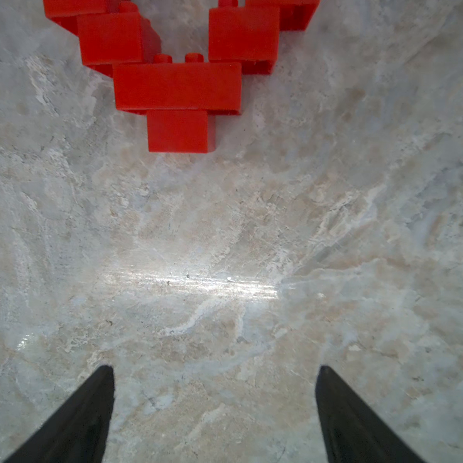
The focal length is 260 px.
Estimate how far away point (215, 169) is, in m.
0.168
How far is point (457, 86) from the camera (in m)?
0.139
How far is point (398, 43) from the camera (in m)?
0.137
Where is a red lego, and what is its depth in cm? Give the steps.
Pixel: (244, 29)
Opposite edges: (209, 35), (278, 39)
Size in the image = sqrt((278 - 209)^2 + (39 - 35)^2) = 69 px
True size: about 3.3 cm
Depth = focal length * true size / size in the image = 260 * 3.3 / 69 = 12.4 cm
